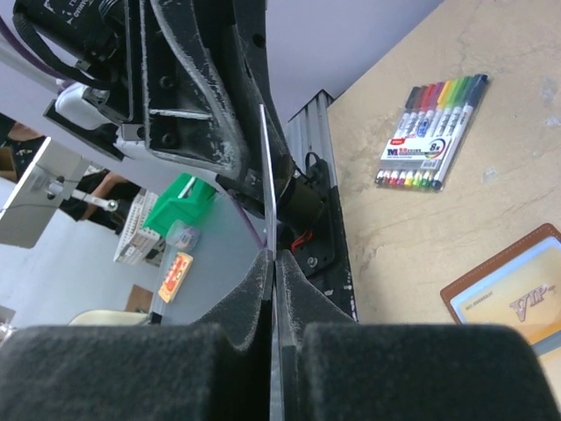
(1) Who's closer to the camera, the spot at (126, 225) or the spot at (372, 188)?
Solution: spot at (372, 188)
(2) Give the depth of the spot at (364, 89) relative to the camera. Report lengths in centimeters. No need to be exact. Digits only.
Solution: 62
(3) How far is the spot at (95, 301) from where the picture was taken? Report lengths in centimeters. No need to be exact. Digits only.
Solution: 258
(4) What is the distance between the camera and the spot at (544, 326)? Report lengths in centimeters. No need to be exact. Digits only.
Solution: 26
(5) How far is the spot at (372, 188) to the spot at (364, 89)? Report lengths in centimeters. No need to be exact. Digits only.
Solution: 21
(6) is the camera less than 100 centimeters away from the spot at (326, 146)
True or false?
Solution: true
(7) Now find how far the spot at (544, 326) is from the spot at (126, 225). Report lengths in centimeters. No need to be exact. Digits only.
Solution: 131
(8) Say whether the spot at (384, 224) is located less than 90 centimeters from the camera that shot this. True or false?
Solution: true
